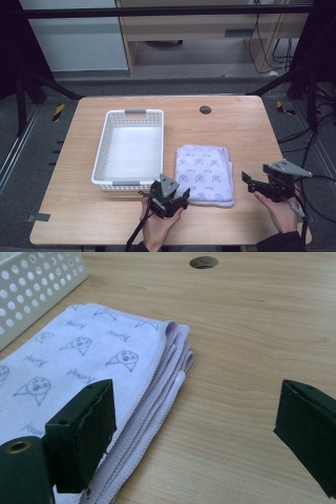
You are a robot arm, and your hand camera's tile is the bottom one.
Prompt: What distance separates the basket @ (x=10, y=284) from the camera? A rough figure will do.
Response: 0.28 m

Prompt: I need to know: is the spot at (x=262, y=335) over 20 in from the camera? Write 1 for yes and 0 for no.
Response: 0

